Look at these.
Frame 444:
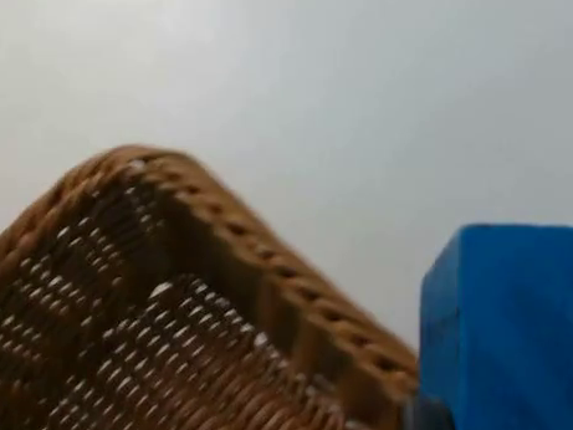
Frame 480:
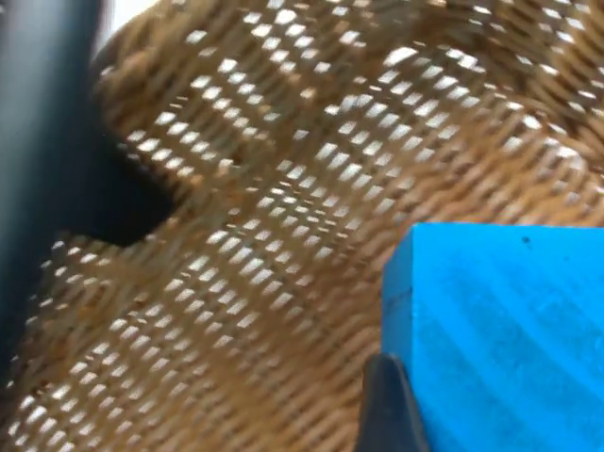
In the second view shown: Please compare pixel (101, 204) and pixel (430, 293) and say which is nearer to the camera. Pixel (430, 293) is nearer the lens.
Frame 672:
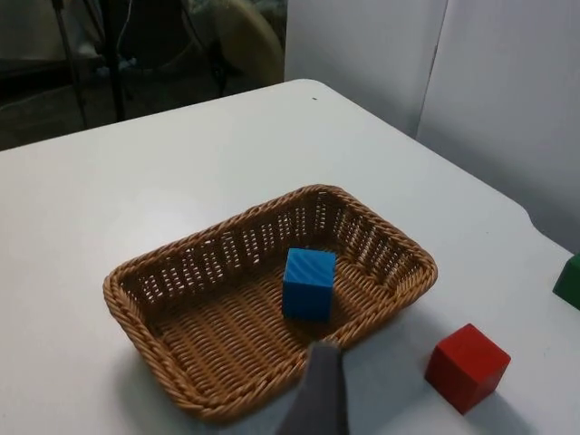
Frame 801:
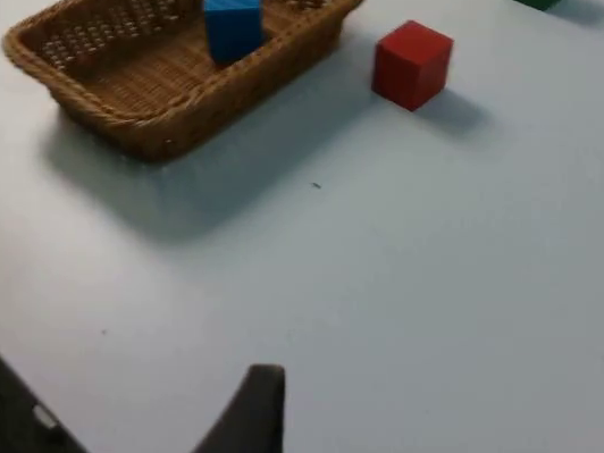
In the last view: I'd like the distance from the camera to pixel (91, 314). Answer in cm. Approximately 47.1 cm.
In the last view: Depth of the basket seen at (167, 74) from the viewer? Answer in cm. The basket seen at (167, 74) sits about 63.7 cm away.
